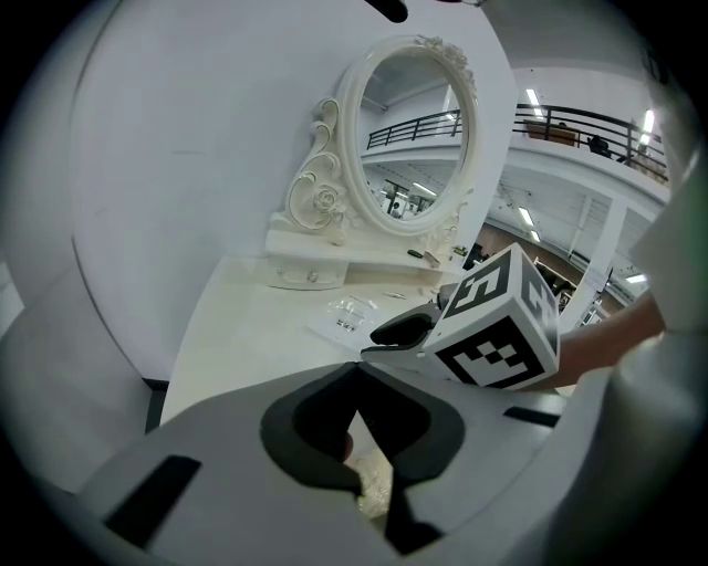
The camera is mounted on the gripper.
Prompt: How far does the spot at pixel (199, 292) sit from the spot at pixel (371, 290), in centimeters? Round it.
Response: 49

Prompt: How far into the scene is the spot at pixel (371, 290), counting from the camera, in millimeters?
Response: 444

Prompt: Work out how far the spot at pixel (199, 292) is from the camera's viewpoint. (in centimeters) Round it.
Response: 38

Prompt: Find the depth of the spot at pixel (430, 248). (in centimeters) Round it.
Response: 62

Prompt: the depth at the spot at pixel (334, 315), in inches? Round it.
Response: 12

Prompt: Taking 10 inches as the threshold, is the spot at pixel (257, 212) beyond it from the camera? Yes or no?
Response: Yes.

